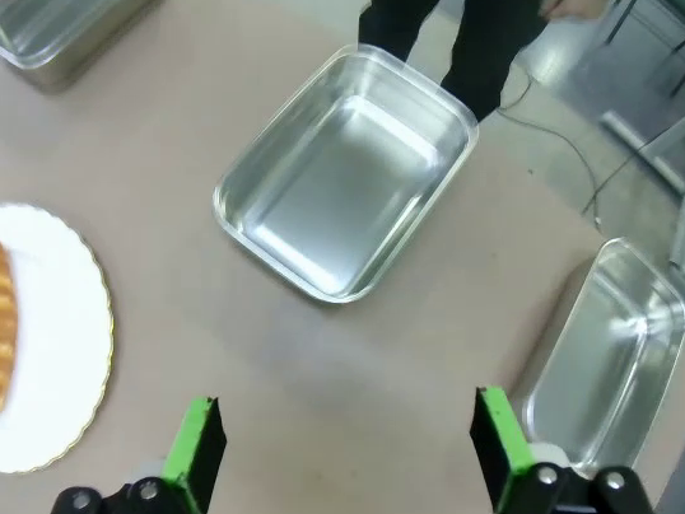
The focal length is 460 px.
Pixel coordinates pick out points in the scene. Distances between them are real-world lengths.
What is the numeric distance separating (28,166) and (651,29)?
2.648 meters

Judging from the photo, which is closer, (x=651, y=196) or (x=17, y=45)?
(x=17, y=45)

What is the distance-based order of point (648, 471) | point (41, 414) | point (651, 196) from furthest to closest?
point (651, 196) > point (648, 471) > point (41, 414)

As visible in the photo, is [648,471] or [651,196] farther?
[651,196]

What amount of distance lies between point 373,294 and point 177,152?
0.200 m

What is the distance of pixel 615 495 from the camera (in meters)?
0.078

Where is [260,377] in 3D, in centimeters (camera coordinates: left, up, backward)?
(6.0, -8.8, -32.7)

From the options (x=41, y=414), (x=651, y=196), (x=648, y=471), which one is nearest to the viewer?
(x=41, y=414)

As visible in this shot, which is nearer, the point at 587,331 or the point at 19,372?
the point at 19,372

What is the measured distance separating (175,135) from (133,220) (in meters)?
0.082

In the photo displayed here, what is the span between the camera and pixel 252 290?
34.2 centimetres

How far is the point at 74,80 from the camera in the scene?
0.368 metres

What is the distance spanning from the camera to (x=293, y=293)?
13.63 inches

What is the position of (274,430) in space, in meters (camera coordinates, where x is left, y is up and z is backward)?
(0.049, -0.127, -0.318)

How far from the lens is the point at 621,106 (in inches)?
63.72

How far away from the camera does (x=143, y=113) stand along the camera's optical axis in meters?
0.368

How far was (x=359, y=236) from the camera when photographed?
14.25 inches

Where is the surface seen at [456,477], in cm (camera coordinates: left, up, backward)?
(-9.1, -17.1, -32.4)

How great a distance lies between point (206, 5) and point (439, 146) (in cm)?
27.4

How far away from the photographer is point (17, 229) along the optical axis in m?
0.316

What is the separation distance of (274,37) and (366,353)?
301 mm

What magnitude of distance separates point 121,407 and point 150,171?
192mm

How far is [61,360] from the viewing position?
299mm
